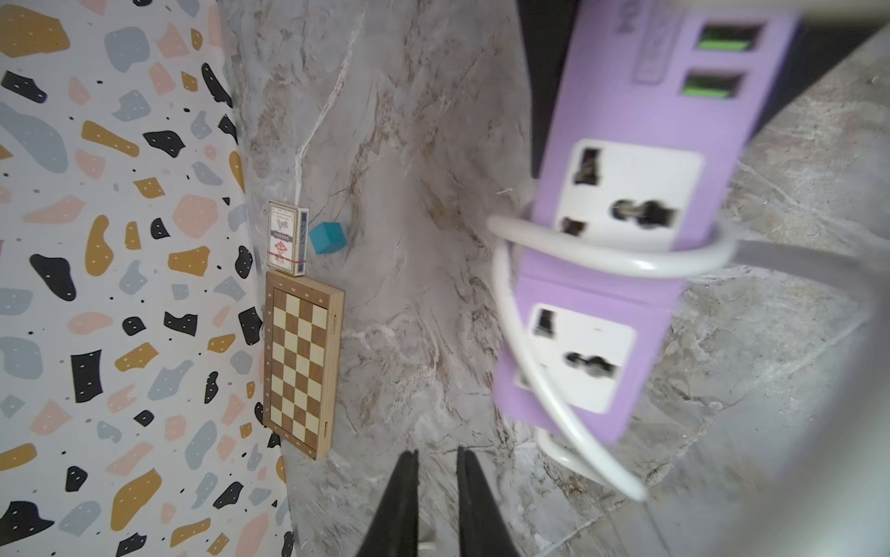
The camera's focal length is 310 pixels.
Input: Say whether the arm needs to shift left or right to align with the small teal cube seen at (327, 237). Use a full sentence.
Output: Relative to the end effector, the small teal cube seen at (327, 237) falls on the left.
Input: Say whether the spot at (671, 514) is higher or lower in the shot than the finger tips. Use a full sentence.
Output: In the shot, the spot at (671, 514) appears lower than the finger tips.
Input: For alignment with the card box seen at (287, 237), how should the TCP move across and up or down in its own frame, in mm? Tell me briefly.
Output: It's 208 mm left and 46 mm down.
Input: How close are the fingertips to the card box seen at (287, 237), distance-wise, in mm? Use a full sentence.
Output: Measured at the fingertips, my distance to the card box seen at (287, 237) is 410 mm.
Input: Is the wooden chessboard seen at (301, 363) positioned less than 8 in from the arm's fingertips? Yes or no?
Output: No
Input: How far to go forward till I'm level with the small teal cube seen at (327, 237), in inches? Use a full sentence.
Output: Moving straight along its axis, the tool tip reaches the level of the small teal cube seen at (327, 237) after 12 in.
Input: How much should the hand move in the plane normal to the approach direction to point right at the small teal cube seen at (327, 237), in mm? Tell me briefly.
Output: Shift 137 mm left and 33 mm down.
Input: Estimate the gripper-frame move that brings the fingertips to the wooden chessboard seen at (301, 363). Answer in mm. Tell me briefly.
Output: You'd move 191 mm left, 193 mm down and 282 mm forward.
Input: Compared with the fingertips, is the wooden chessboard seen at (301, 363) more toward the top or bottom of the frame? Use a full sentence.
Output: The wooden chessboard seen at (301, 363) is closer to the top edge than the fingertips.
